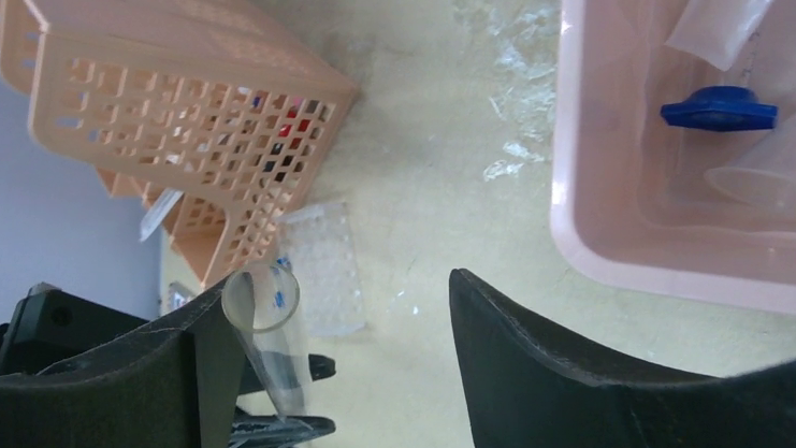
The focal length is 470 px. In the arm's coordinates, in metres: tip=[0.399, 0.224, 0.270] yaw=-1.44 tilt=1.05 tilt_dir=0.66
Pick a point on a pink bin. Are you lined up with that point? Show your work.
Pink bin: at (649, 221)
Spot straight below the gripper: (350, 276)
Gap right in the image ≈ 0.049 m
Gap up in the image ≈ 0.014 m
Image right, in the arm's axes = (cos(yaw), sin(yaw)) = (cos(-1.44), sin(-1.44)) = (0.130, -0.991)
Image up, in the arm's axes = (-sin(yaw), cos(yaw)) = (0.991, 0.130)
Move = gap right * image right + gap up * image up = 0.049 * (0.130, -0.991) + 0.014 * (0.991, 0.130) = (0.020, -0.047) m
New position = tip + move = (0.399, 0.224) + (0.020, -0.047) = (0.419, 0.177) m
Length of the move = sqrt(0.020^2 + (-0.047)^2) = 0.051 m
Lined up (within 0.02 m)? 0.051 >= 0.02, so no
